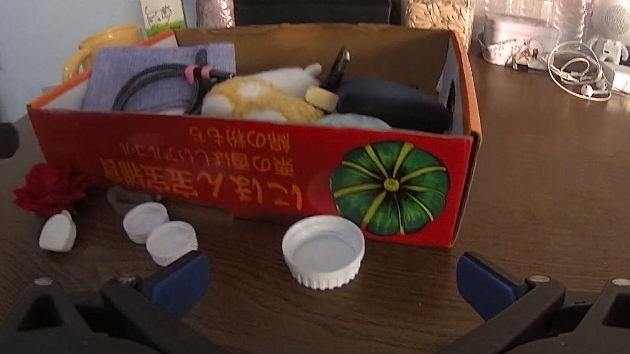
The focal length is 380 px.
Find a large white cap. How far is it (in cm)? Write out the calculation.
Location: (323, 251)
Edges: (282, 252), (364, 252)
Size in pixels = 364 − 282 = 82 px
True size ≈ 4.0 cm
Distance from the camera = focal length × true size / size in pixels = 380 × 4.0 / 82 = 18.5 cm
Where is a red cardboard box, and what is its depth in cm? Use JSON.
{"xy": [252, 174], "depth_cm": 20.2}
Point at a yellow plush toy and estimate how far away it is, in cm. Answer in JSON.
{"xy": [252, 98], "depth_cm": 25.0}
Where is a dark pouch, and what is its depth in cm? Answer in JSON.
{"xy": [395, 103], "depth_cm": 22.3}
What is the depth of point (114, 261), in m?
0.196
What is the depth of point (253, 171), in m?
0.201
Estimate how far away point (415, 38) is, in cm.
35.5
